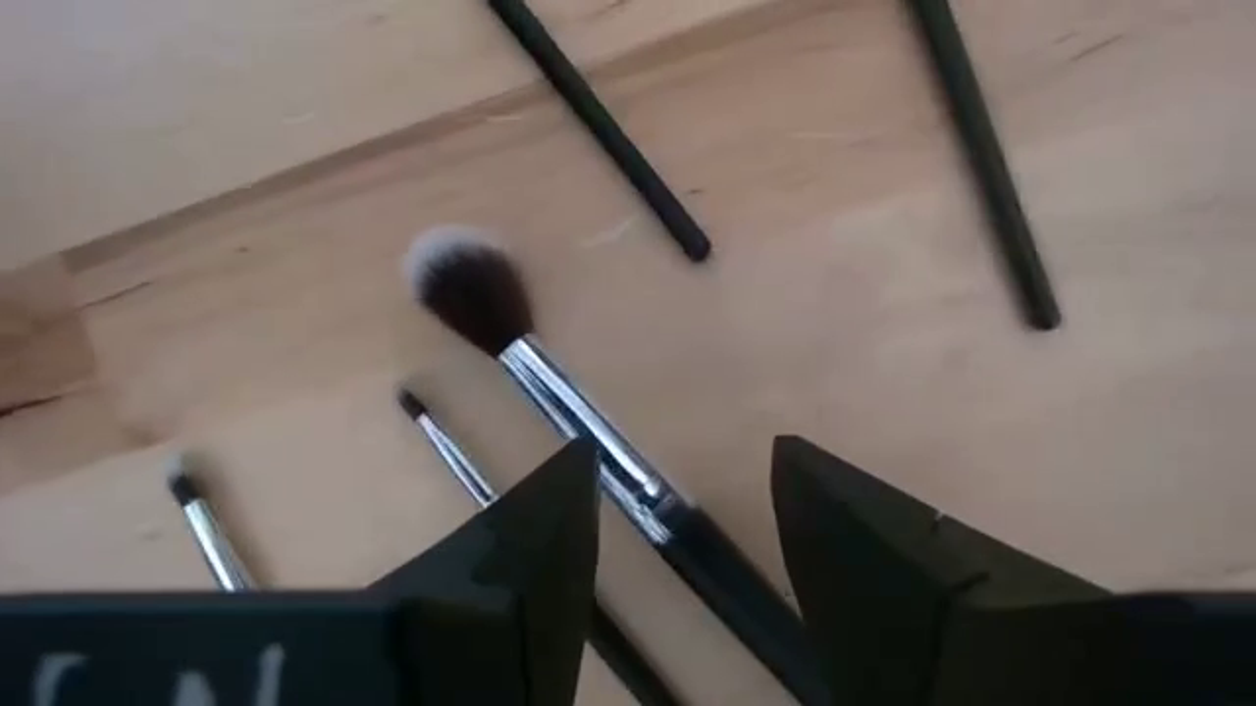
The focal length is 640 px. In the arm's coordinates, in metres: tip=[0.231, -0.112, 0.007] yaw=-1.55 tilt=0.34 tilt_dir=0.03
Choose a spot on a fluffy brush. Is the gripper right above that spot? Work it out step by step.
Fluffy brush: pixel (570, 401)
Spot straight below the gripper: (685, 456)
Offset right in the picture ≈ -0.023 m
Offset up in the picture ≈ 0.011 m
Picture right, in the arm's axes = (cos(yaw), sin(yaw)) = (cos(-1.55), sin(-1.55)) = (0.021, -1.000)
Picture up, in the arm's axes = (-sin(yaw), cos(yaw)) = (1.000, 0.021)
Move = offset right × picture right + offset up × picture up = -0.023 × (0.021, -1.000) + 0.011 × (1.000, 0.021) = (0.011, 0.023) m
Goal = tip + move = (0.231, -0.112) + (0.011, 0.023) = (0.242, -0.089) m
Distance to move = √(0.011² + 0.023²) = 0.025 m
Lined up (within 0.02 m)? 0.025 ≥ 0.02, so no
